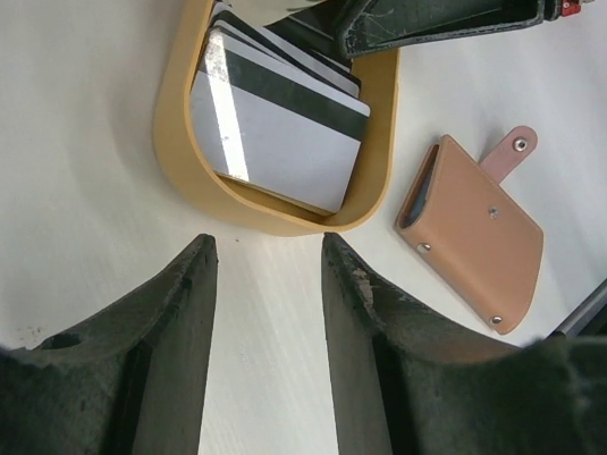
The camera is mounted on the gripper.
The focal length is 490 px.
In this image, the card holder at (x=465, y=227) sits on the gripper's right.
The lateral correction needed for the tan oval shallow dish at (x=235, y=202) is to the left.
